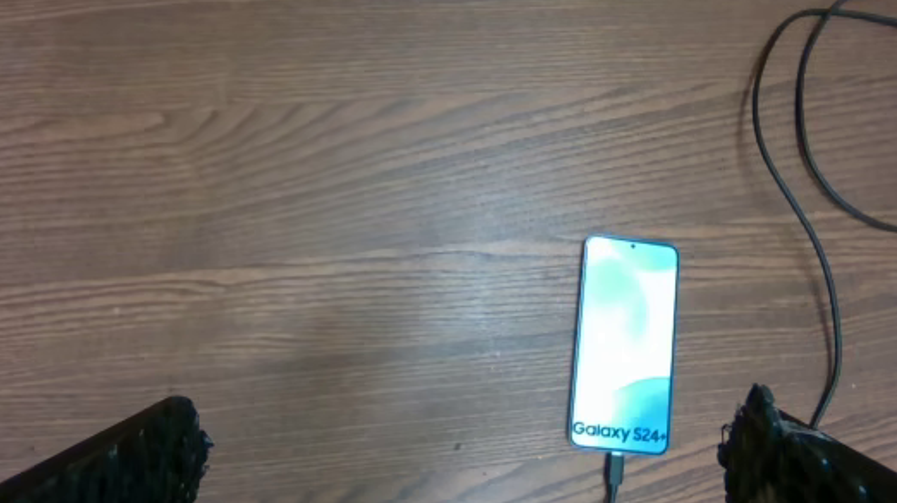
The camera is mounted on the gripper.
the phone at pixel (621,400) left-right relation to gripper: right
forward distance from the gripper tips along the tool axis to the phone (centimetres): 24.5
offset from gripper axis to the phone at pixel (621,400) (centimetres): 10.8 to the right, 22.1 down
